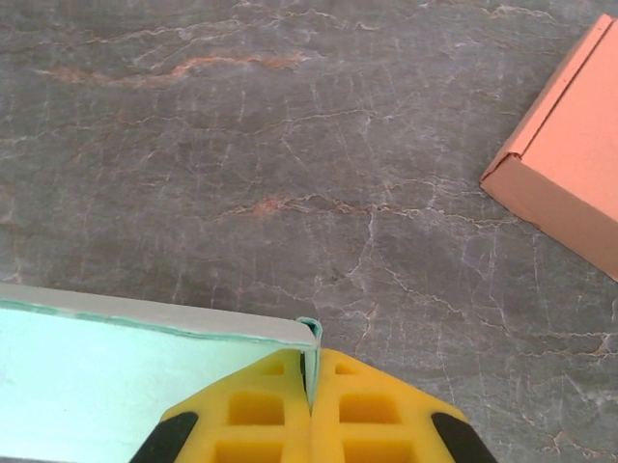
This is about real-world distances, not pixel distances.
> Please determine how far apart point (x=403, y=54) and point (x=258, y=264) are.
16.6 cm
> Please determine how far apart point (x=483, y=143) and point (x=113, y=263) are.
23.1 cm
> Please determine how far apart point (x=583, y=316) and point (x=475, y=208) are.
8.0 cm
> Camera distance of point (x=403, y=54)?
24.7 cm
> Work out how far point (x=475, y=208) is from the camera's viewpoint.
21.9 cm
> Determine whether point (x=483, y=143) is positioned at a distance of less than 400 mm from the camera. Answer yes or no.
yes
